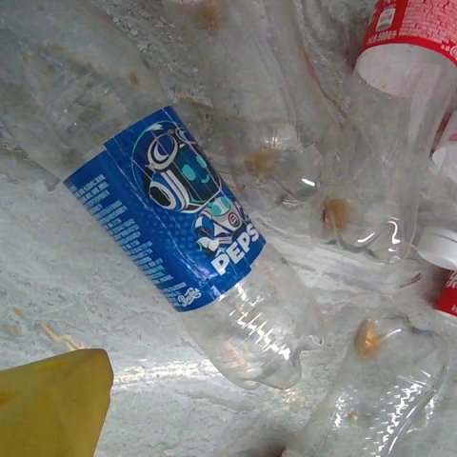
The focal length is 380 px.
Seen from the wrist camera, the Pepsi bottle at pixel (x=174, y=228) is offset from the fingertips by 0.05 metres to the left.
